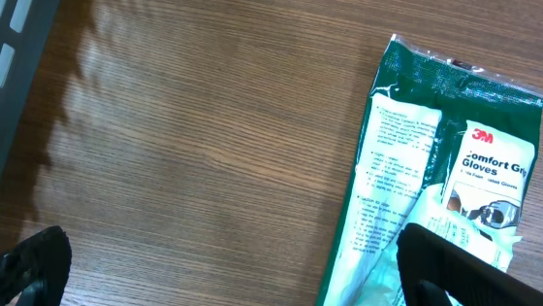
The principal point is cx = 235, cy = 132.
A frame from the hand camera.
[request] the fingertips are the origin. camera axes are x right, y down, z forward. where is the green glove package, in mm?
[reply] 156, -14, 135
